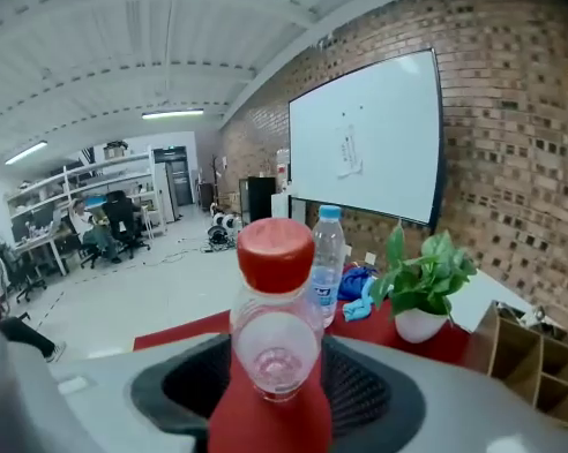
Is the point at (380,193) or the point at (368,225) the nearer one? the point at (380,193)
How far into the scene is the point at (309,166), counting from the camera? Measure in cm. Roughly is fine. Say it as you would aloud. one hundred forty-two centimetres
depth of the point at (157,259)
Measure in cm. Roughly is fine. Say it as you would aloud. two hundred thirty-four centimetres
Let me check the distance from the point at (157,259) to the point at (182,266). Measure in cm. Roughly is fine. Say it as you would aloud. sixty-two centimetres
Of the point at (182,266) and the point at (135,250), which lies nearer to the camera? the point at (182,266)
Measure how far the point at (150,284) and the point at (380,193) are from each other. Measure in cm. Roughly is fine. Say it as you would aloud. two hundred forty-nine centimetres
From this vantage point, how far off is the point at (150,284)? Measure in cm. Roughly is fine. Say it as you would aloud. one hundred seventy-three centimetres
How far is the point at (309,166) from the point at (135,250)? Measure in cm. Roughly is fine. Say it as you would aloud. three hundred forty-two centimetres
